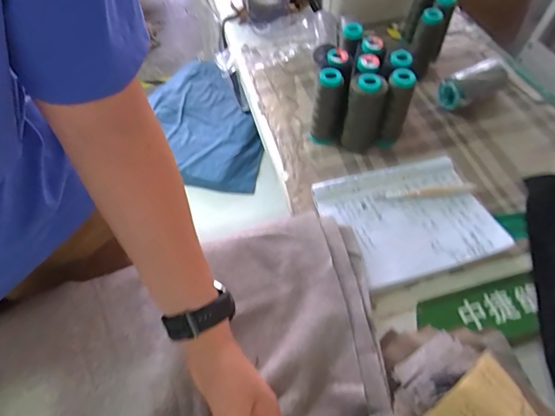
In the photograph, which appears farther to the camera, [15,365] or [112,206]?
[15,365]

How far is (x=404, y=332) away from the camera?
1.350 feet

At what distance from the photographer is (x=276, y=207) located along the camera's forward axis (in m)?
0.947

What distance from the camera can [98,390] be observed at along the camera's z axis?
378mm

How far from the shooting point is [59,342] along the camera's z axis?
1.317 ft

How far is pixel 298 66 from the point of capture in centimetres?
68.8

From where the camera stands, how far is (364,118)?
0.523 metres

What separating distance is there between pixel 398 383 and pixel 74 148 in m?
0.364

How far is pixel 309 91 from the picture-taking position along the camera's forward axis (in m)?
0.648

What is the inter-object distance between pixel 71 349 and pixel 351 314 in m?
0.306

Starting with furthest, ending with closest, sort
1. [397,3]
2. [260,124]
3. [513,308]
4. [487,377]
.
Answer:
[397,3] > [260,124] > [513,308] > [487,377]

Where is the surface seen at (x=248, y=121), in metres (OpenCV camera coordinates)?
(-0.079, -0.234, 0.990)

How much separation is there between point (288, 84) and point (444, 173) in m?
0.309

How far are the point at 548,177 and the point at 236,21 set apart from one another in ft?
2.073

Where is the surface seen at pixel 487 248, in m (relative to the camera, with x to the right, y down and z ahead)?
(0.262, 0.051, 0.458)

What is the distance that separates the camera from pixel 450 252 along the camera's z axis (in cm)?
46.2

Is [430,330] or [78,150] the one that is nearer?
[78,150]

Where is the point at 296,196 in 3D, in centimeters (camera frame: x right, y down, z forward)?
(2.8, -1.7, 53.3)

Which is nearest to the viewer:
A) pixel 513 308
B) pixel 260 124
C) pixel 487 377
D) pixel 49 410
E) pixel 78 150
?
pixel 78 150

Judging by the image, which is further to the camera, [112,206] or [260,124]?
[260,124]

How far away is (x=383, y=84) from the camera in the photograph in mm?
495

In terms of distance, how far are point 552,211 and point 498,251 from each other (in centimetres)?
12.5

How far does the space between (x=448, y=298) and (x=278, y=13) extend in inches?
23.41
